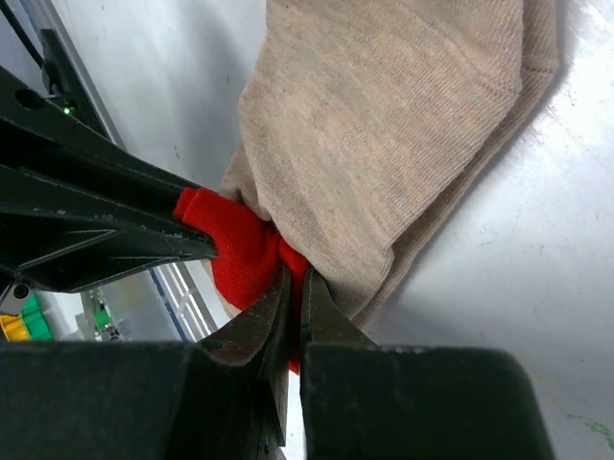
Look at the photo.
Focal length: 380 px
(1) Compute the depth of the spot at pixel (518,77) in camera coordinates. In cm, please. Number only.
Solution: 7.5
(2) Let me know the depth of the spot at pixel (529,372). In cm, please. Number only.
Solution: 9.7
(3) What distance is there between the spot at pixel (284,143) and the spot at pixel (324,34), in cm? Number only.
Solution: 4.0
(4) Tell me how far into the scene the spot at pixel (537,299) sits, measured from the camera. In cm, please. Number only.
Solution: 8.9
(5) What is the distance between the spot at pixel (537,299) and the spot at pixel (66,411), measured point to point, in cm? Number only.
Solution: 9.4
